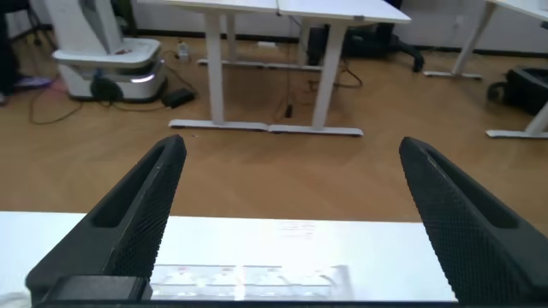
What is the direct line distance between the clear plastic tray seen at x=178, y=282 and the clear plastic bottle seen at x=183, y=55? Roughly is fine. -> 247 cm
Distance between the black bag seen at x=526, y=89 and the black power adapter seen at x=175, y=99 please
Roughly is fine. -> 256 cm
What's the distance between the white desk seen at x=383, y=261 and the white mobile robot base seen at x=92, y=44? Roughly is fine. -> 197 cm
